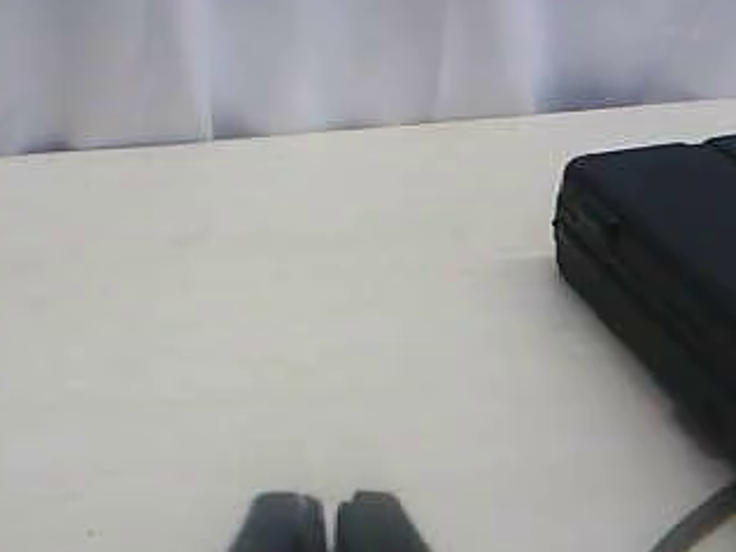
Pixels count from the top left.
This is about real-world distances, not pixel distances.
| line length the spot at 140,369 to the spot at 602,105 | 33.1 centimeters |
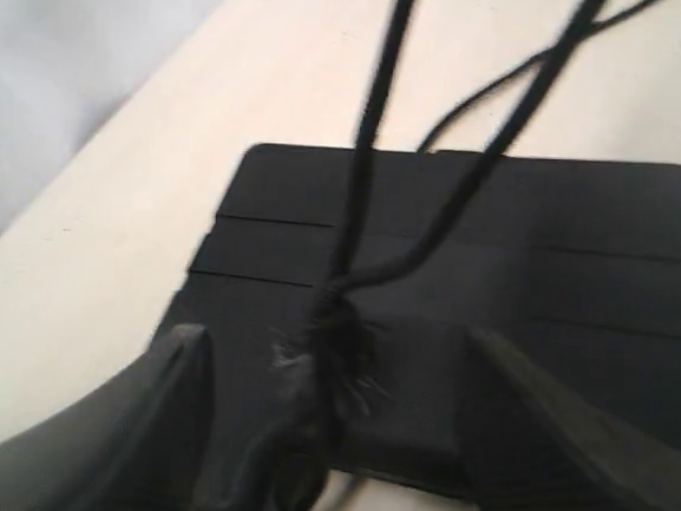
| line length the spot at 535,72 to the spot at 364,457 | 30.4 centimeters |
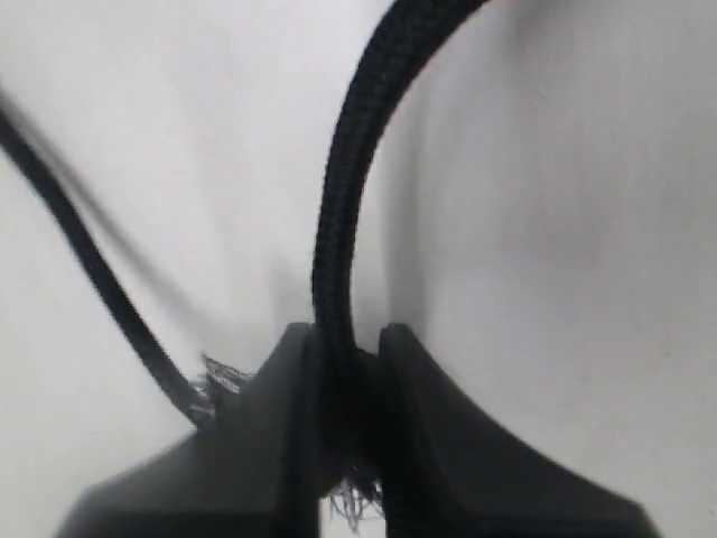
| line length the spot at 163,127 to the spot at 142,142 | 0.8 centimeters |
